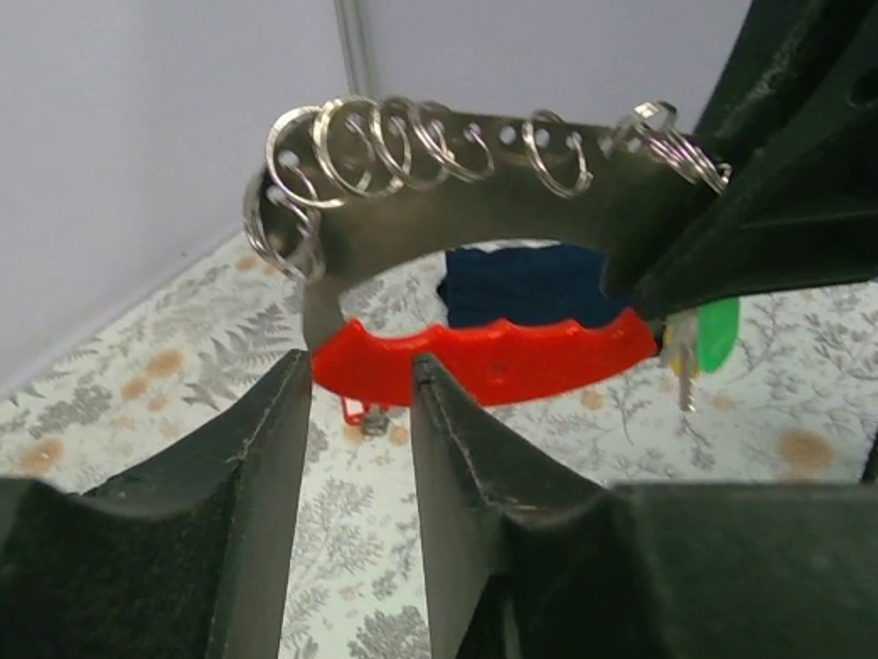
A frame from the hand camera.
Keeping the red curved plastic grip at (504, 361) visible while masking the green tag at (718, 319), from which side of the image should a card slide in: left or right?
right

Seen from the camera, in which direction would pushing the red curved plastic grip at (504, 361) sideways never bring it nearer to the green tag at (718, 319): right or left?
left

